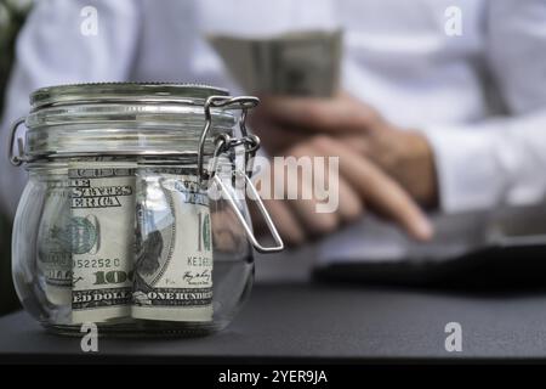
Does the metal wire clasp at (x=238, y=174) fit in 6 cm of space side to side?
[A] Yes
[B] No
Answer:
A
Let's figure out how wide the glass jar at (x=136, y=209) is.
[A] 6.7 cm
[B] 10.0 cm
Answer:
B
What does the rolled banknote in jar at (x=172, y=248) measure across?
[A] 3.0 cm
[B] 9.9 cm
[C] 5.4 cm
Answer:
A
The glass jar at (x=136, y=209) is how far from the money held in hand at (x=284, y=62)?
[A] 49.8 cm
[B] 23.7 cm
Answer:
A
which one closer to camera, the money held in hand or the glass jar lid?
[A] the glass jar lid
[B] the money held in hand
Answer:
A
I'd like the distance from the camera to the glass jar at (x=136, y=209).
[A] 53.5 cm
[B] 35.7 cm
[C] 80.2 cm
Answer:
A
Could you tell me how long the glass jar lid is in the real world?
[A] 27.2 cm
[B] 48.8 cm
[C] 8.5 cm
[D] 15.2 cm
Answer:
C
